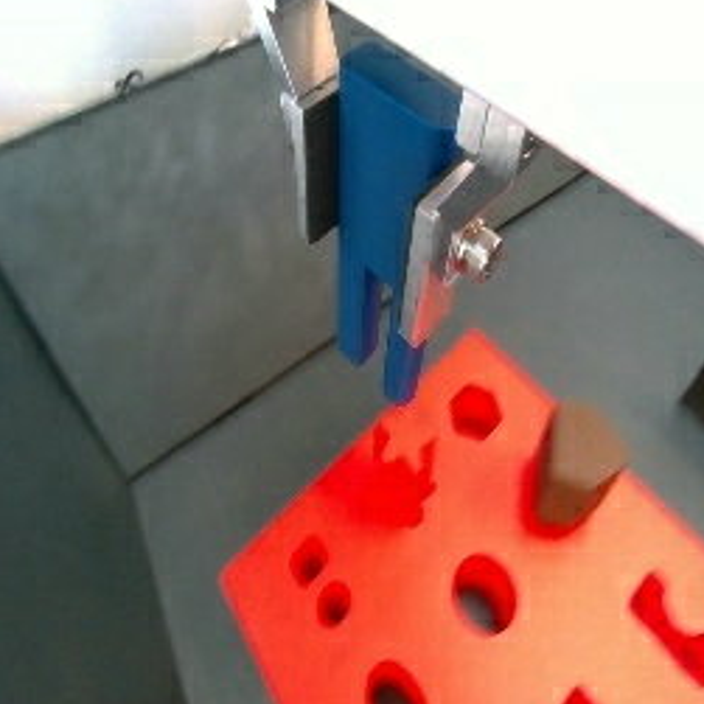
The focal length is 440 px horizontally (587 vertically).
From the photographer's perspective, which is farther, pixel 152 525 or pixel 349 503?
pixel 152 525

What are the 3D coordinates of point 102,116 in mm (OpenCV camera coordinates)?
(-195, -138, 336)

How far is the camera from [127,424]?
0.352m

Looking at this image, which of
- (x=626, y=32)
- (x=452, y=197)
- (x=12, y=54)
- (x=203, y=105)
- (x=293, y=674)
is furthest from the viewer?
(x=12, y=54)

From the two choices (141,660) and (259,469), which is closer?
(141,660)

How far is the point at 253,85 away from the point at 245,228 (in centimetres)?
9.3

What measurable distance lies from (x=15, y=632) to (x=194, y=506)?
0.151 m

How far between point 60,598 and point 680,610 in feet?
1.112

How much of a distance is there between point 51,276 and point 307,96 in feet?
0.952

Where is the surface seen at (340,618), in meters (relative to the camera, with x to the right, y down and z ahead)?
(-0.007, 0.129, 0.282)

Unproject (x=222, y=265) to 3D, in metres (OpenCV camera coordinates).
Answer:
(-0.111, -0.056, 0.375)

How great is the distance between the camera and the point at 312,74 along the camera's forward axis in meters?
0.131

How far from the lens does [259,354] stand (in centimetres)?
39.0

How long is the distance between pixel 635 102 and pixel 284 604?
0.826 feet

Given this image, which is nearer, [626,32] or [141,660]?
[626,32]

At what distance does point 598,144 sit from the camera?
68 millimetres

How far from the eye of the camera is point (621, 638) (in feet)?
0.787

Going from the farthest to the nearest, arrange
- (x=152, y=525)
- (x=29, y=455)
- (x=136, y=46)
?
(x=136, y=46) → (x=152, y=525) → (x=29, y=455)

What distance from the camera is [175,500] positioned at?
348 mm

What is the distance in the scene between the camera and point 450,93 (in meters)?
0.124

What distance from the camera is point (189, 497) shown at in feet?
1.144

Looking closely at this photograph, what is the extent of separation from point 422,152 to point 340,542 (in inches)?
8.00

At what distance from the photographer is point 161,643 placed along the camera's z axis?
0.287 meters
